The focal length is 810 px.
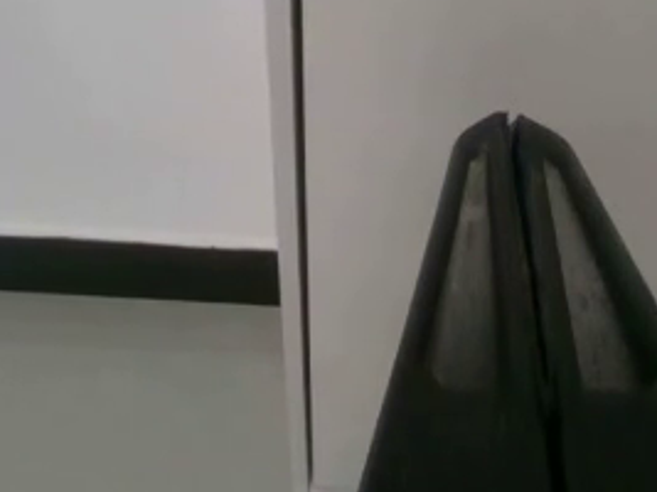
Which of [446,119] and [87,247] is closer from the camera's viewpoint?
[446,119]

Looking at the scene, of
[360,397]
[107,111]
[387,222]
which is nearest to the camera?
[387,222]

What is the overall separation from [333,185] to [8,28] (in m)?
0.385

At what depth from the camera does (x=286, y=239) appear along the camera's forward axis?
32.5 cm

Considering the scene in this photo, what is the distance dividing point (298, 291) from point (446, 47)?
0.131 meters

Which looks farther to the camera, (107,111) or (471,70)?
(107,111)

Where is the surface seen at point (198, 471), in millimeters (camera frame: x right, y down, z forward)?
(-98, 173, 662)

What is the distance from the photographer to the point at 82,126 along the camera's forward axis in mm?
644

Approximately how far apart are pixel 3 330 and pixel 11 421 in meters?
0.090

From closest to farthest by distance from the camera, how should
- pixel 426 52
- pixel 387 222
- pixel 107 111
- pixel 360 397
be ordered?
1. pixel 426 52
2. pixel 387 222
3. pixel 360 397
4. pixel 107 111

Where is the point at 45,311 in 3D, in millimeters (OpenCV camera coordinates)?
(-246, 55, 762)

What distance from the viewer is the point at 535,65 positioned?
0.862 ft

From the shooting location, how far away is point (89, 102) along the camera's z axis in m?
0.626

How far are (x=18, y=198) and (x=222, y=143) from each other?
186 millimetres

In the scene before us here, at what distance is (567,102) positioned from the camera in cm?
27.2

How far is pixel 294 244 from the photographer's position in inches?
12.82

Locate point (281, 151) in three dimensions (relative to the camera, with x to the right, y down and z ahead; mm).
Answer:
(-16, -35, 294)

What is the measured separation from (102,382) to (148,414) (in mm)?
52

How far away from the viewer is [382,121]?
0.930 feet

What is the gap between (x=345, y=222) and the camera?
1.051 ft

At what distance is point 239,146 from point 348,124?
0.364m

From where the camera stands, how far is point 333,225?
32.1 centimetres

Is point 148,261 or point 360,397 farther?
point 148,261
